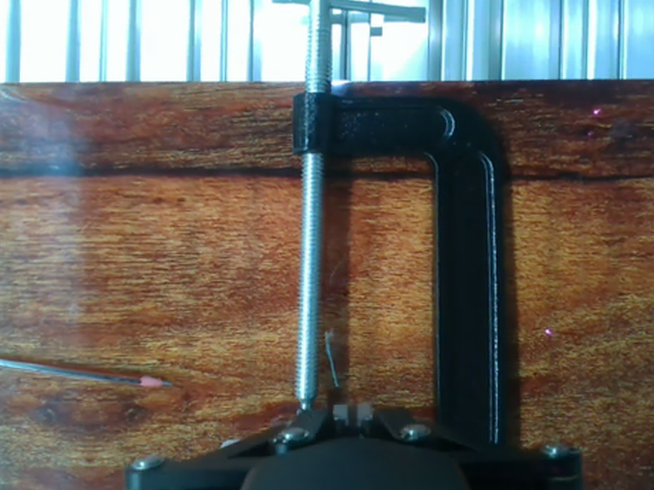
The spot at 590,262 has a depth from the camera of 41 centimeters.
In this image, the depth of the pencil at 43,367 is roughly 44 centimeters.
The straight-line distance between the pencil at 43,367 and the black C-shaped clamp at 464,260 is 28 centimeters.
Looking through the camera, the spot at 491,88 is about 42 centimeters away.
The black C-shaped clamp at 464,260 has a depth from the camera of 41 centimeters.
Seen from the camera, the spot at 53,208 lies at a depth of 44 centimeters.
